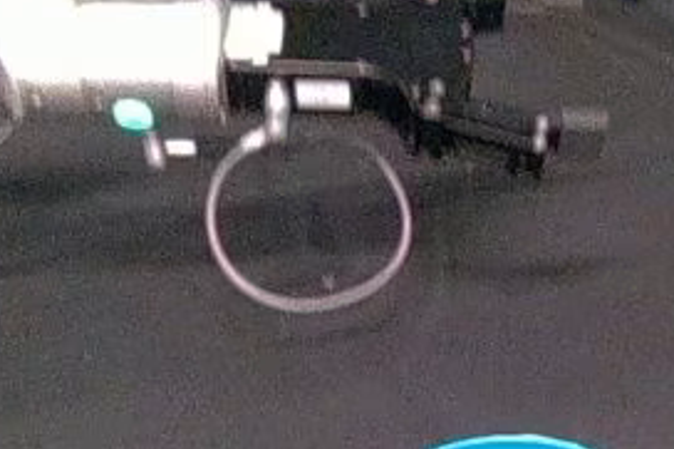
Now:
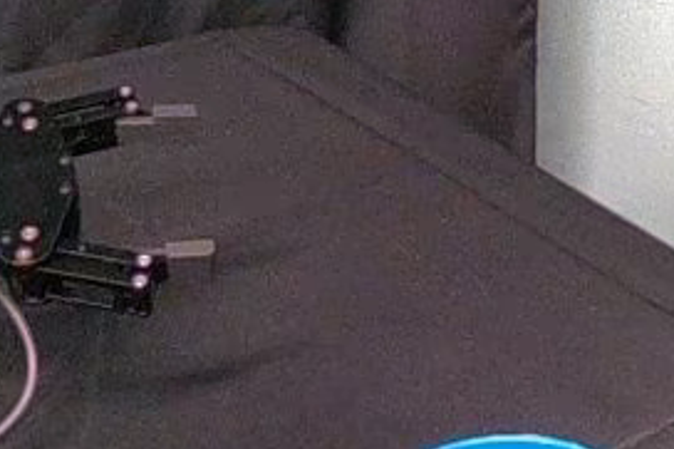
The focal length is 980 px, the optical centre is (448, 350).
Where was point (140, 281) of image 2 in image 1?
[538, 145]
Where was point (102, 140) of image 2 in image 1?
[492, 20]
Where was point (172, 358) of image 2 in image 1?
[514, 253]
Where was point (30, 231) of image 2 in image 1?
[439, 86]
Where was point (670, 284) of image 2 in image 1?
out of view
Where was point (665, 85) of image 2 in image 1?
out of view
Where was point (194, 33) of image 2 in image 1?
out of view
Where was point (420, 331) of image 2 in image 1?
out of view
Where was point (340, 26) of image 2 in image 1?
out of view
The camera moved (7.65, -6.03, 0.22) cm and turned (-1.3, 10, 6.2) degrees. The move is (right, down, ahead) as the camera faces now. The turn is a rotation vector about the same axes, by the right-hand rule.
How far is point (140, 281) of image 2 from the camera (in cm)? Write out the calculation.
Same point in image 1: (538, 145)
Lens distortion: small
Corrected for the turn = (538, 145) rotated by (1.3, -10, -6.2) degrees = (343, 122)
Shift in x = 343 - 140 = 203 px
Pixels from centre = 343 - 448 = -105 px
Depth = (focal length * move right - pixels from centre * move ahead) / shift = (980 * 7.65 - (-105) * 0.22) / 203 = (7497 - (-23.1)) / 203 = 7520.1 / 203 = 37.0 cm
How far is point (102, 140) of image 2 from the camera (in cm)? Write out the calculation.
Same point in image 1: (492, 20)
Lens distortion: small
Corrected for the turn = (492, 20) rotated by (1.3, -10, -6.2) degrees = (282, -2)
Shift in x = 282 - 102 = 180 px
Pixels from centre = 282 - 448 = -166 px
Depth = (focal length * move right - pixels from centre * move ahead) / shift = (980 * 7.65 - (-166) * 0.22) / 180 = (7497 - (-36.52)) / 180 = 7533.52 / 180 = 41.9 cm
